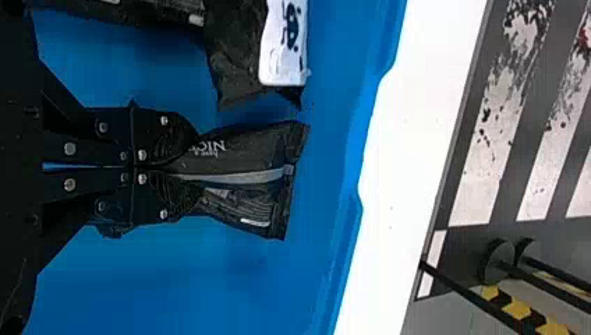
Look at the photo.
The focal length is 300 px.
Prompt: Need to know how much deeper the surface at x=554, y=137 is than the surface at x=252, y=78. Give it in mm. Tell me briefly.
Response: 1823 mm farther.

Prompt: What's the z-distance of the surface at x=233, y=98 from the camera? Give it in mm. Tell me briefly.
Response: 157 mm or so.

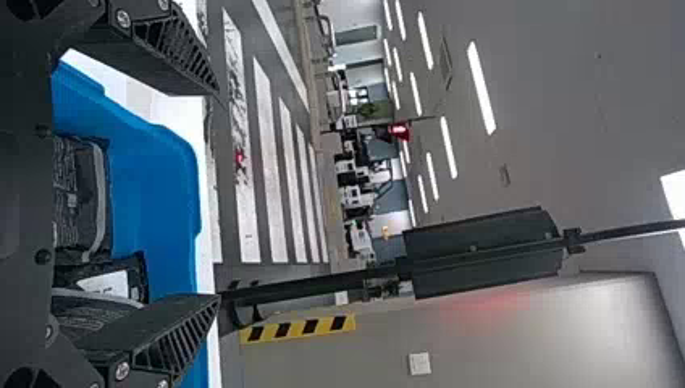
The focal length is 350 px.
Prompt: Need to know how much deeper the surface at x=351, y=167 is than the surface at x=183, y=286. Give it in mm. Tell me briefly.
Response: 9190 mm farther.

Prompt: What's the z-distance of the surface at x=256, y=241 from the camera? Give it in mm. Tell me briefly.
Response: 3017 mm or so.

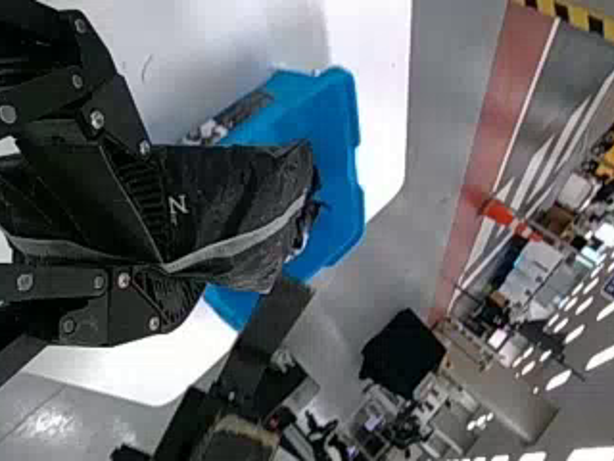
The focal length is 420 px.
Prompt: Need to know how much deeper the surface at x=566, y=425 is than the surface at x=350, y=271. Give it in mm. Tell me briefly.
Response: 1983 mm farther.

Prompt: What's the z-distance of the surface at x=133, y=417 from the camera? Give it in mm. Tell me briefly.
Response: 2256 mm or so.

